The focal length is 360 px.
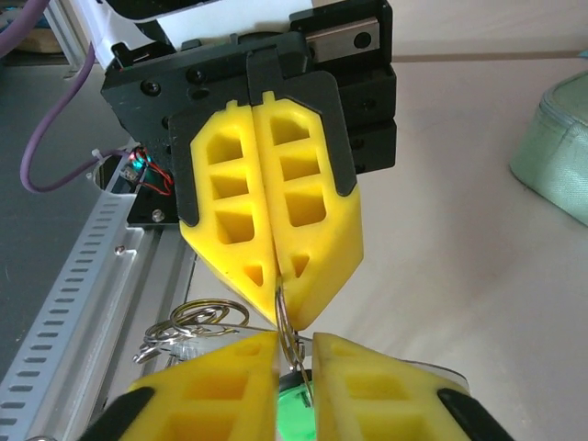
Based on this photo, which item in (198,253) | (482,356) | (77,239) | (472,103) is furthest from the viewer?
(472,103)

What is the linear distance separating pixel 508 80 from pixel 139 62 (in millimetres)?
594

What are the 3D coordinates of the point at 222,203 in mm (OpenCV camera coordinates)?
(-19, -5, 99)

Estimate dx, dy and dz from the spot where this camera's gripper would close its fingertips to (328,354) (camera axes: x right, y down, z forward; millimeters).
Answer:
(6, -5, -16)

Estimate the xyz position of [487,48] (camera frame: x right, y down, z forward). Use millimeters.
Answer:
(345, -304, 632)

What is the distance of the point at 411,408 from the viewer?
5.9 cm

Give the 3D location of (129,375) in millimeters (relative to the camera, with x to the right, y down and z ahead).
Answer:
(-128, 121, 281)

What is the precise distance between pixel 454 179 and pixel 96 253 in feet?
1.292

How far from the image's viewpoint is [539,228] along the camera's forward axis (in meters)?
0.358

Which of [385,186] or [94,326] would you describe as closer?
[94,326]

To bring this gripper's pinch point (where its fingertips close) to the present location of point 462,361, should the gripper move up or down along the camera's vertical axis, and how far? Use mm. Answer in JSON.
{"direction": "down", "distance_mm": 75}

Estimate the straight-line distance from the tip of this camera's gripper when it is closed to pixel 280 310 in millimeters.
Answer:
13

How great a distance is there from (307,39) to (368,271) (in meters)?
0.246

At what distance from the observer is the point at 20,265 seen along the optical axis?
355mm

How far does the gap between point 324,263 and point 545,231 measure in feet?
1.175

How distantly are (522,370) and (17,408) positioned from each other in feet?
1.246

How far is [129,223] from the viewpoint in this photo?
377 millimetres

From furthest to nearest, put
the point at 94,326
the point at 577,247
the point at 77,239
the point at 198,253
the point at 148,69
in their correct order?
the point at 77,239 → the point at 577,247 → the point at 94,326 → the point at 148,69 → the point at 198,253

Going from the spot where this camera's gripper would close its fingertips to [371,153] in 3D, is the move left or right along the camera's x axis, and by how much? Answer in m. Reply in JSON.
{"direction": "right", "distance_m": 0.032}

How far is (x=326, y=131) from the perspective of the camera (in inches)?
4.05

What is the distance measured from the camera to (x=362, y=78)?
13.3 cm

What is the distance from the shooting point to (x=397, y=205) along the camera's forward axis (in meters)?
0.388

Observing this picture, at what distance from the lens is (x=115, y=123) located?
1.693ft

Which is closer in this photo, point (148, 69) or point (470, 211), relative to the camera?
point (148, 69)

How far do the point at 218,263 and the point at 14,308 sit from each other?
1.096 feet

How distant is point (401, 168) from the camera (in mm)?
426

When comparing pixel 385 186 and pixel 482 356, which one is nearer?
pixel 482 356
